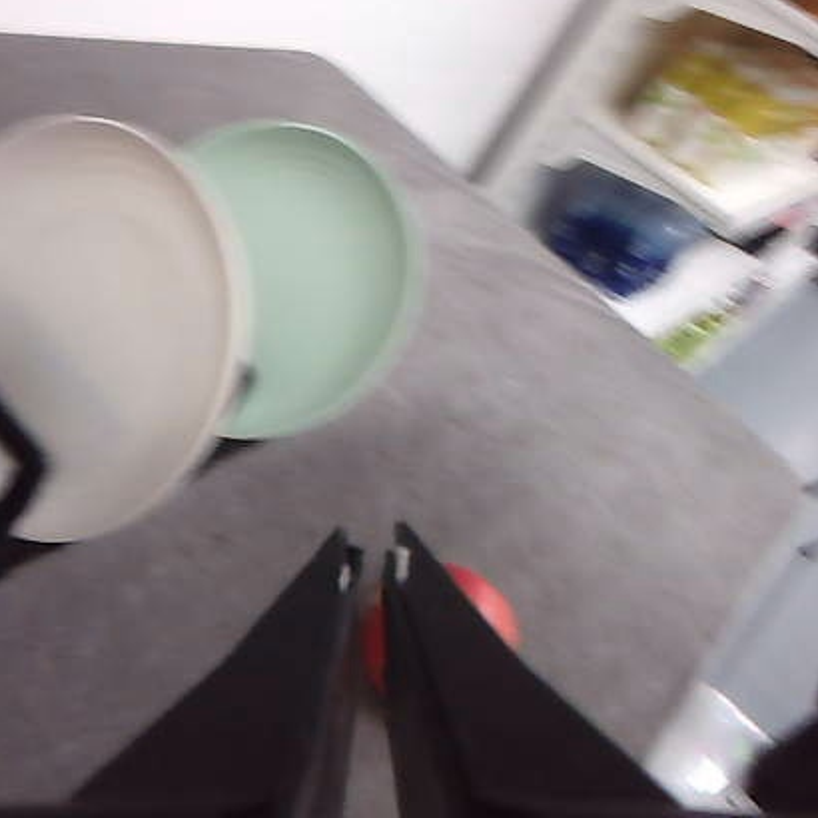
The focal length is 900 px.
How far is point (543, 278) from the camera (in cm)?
100.5
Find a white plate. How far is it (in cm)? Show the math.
Pixel: (92, 264)
Opposite edges: (45, 118), (158, 499)
Apparent span = √((158 − 45)² + (499 − 118)²) = 397 px
Real span ≈ 19.9 cm
Depth = focal length × real span ÷ apparent span = 900 × 19.9 ÷ 397 = 45.1 cm
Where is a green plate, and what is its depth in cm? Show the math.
Pixel: (324, 224)
Opposite edges: (298, 125), (329, 417)
Apparent span = √((329 − 298)² + (417 − 125)²) = 294 px
Real span ≈ 18.8 cm
Depth = focal length × real span ÷ apparent span = 900 × 18.8 ÷ 294 = 57.6 cm
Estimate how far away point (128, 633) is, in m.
0.455
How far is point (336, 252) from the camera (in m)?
0.583
